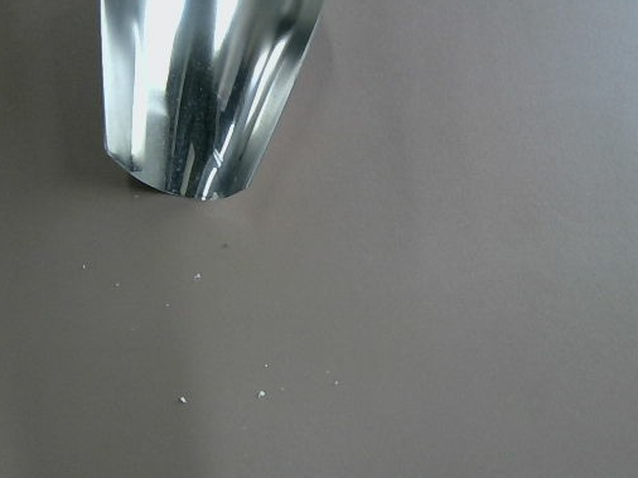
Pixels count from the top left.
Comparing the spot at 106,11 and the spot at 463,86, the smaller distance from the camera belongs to the spot at 106,11.
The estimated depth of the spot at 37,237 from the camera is 0.29 m.
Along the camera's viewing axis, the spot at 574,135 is 0.30 m out.
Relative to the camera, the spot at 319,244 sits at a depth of 0.30 m.
